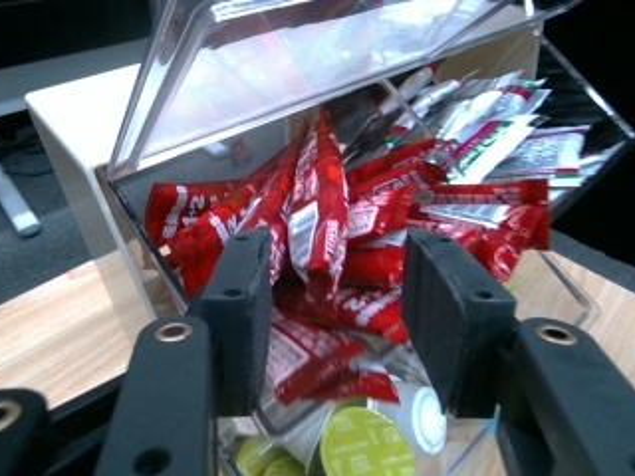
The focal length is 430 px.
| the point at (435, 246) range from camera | 9 centimetres |
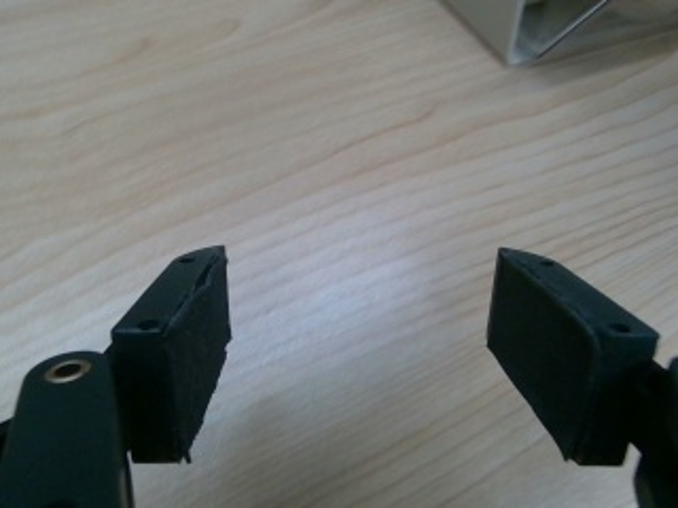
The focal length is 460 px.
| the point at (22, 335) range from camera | 13 centimetres |
